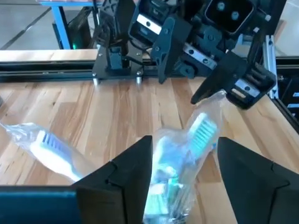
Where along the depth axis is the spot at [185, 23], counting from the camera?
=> 20.4 centimetres.
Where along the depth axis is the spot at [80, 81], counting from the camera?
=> 53.3 centimetres.
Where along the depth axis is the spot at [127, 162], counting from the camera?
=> 7.6 centimetres.
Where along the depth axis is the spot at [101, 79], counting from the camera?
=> 52.2 centimetres.
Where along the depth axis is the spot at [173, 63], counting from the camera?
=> 19.2 centimetres.
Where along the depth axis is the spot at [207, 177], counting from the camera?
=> 31.0 centimetres.
